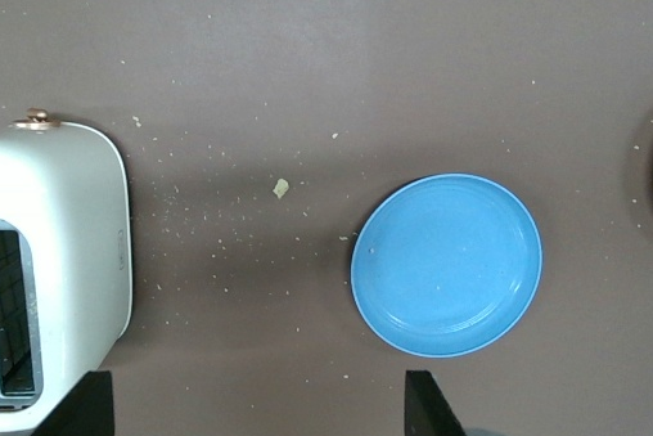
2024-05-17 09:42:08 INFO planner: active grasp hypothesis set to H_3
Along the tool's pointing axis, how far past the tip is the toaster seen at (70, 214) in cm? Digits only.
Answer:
20.0
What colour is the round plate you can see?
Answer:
Bright blue
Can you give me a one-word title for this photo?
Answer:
Crumbs
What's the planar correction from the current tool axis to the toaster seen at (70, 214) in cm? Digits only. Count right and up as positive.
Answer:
-15.2, +3.0
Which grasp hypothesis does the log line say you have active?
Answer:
H_3
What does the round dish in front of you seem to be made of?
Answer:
It seems to be made of plastic.
